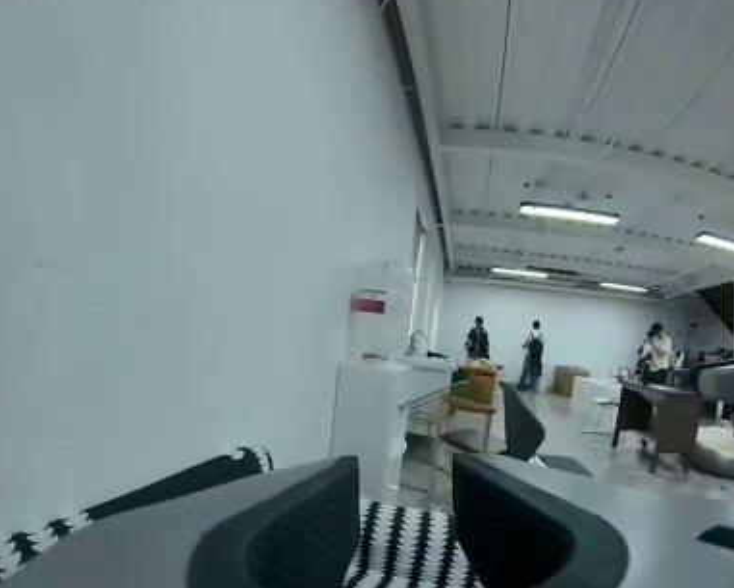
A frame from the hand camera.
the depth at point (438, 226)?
Estimated at 395.2 cm.
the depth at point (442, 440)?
Estimated at 158.0 cm.
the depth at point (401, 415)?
Estimated at 124.2 cm.
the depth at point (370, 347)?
Estimated at 124.7 cm.
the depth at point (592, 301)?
Estimated at 391.9 cm.
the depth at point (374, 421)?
Estimated at 114.6 cm.
